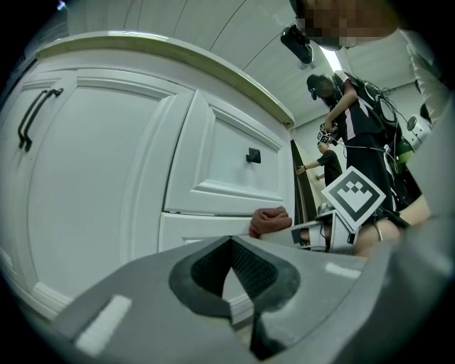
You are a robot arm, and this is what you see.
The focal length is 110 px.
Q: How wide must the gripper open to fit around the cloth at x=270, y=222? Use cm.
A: 4.1
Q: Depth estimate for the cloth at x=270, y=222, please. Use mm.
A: 159
